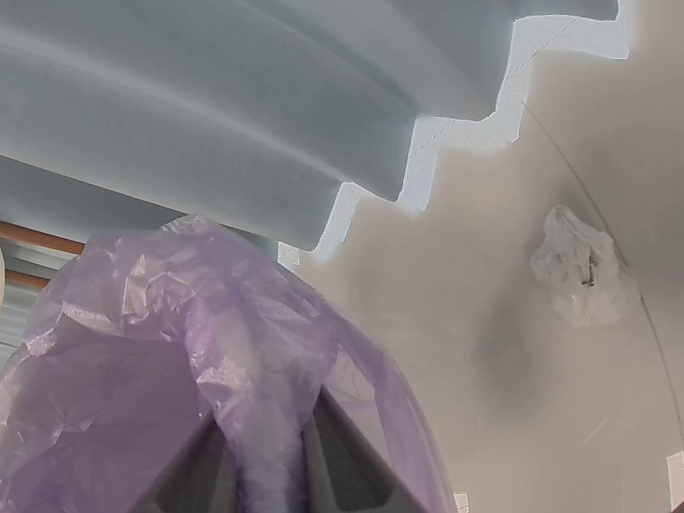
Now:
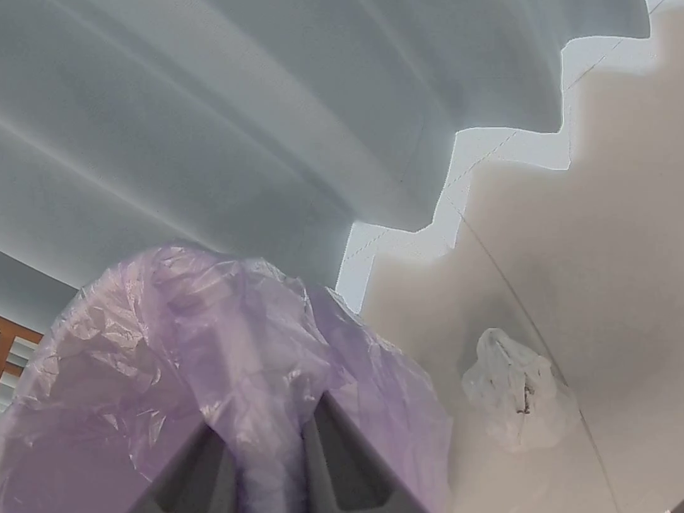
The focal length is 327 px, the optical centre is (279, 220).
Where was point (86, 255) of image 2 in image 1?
[167, 172]
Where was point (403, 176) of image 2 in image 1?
[465, 65]
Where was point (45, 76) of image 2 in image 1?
[109, 9]
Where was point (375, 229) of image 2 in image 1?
[439, 122]
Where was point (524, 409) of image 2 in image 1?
[589, 280]
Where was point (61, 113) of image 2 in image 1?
[132, 41]
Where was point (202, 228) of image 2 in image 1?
[277, 130]
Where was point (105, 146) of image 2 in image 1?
[178, 64]
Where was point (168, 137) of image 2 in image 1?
[235, 48]
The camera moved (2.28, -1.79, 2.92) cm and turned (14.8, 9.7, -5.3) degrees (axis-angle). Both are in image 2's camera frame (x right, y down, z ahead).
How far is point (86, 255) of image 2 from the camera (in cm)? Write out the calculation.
Same point in image 1: (167, 172)
Lens distortion: too large to triangulate
Estimated depth ≈ 40.0 cm
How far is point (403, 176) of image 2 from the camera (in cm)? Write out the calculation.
Same point in image 1: (465, 65)
Lens distortion: too large to triangulate
Estimated depth ≈ 34.7 cm
